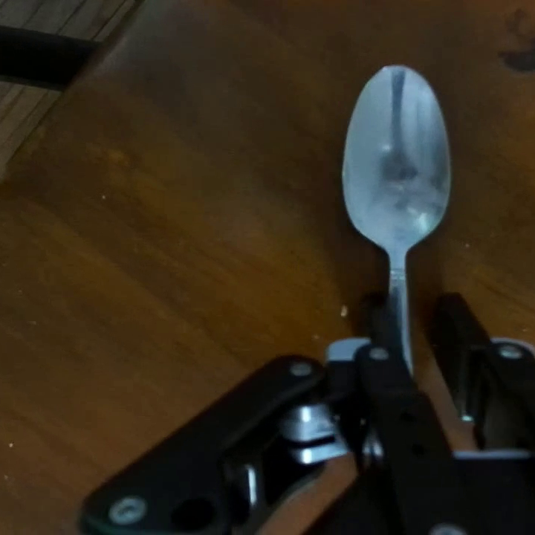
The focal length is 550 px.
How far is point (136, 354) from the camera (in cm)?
17.4
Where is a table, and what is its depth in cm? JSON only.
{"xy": [170, 261], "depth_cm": 17.6}
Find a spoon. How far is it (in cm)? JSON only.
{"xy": [397, 159], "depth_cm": 16.5}
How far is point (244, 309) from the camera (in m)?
0.175
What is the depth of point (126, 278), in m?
0.176
